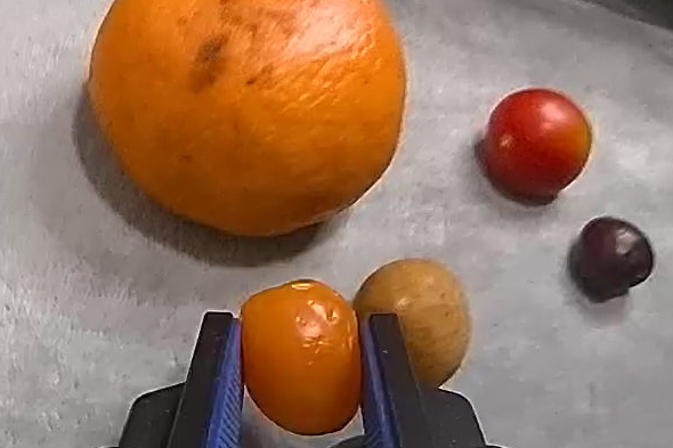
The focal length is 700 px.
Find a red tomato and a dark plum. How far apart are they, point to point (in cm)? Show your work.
Red tomato: pixel (536, 144), depth ≈ 18.9 cm
Dark plum: pixel (610, 255), depth ≈ 18.0 cm
Offset across the image ≈ 3.7 cm
Depth offset = 18.9 − 18.0 = 0.9 cm
Distance = √(offset across the image² + depth offset²) = √(3.7² + 0.9²) = 3.8 cm
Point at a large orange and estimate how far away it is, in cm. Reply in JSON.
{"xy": [246, 86], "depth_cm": 13.2}
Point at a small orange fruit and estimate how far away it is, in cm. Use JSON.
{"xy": [299, 357], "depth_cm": 11.4}
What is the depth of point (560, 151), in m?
0.189
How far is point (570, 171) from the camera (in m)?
0.192
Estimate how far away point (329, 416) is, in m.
0.115
